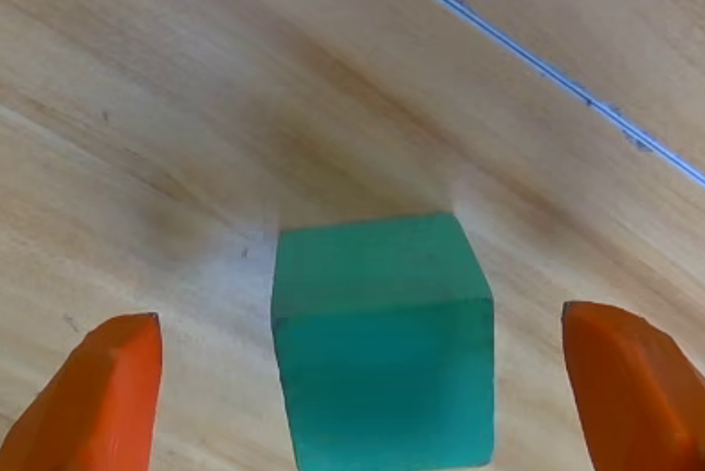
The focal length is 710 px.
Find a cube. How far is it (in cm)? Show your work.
Pixel: (383, 343)
Edge pixels: (277, 359), (492, 336)
Apparent size = sqrt((492 - 277)**2 + (359 - 336)**2) = 216 px
Actual size ~ 3.9 cm
Depth = focal length * actual size / apparent size = 710 * 3.9 / 216 = 12.8 cm
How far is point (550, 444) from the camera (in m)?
0.20
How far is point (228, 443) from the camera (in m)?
0.19
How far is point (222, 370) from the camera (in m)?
0.18
